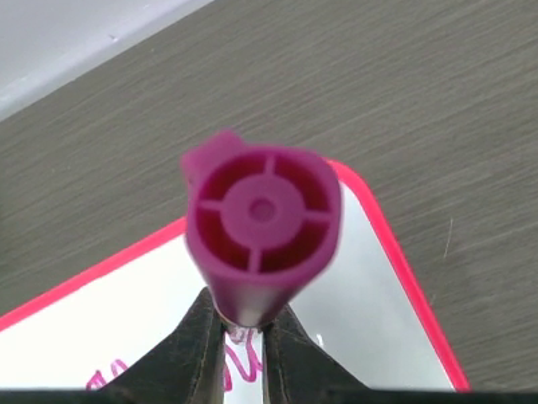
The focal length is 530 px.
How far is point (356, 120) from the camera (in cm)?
40.1
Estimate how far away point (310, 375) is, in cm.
8.7
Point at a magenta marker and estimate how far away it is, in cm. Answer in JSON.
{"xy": [266, 203], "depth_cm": 5.6}
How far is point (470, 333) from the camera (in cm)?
31.7
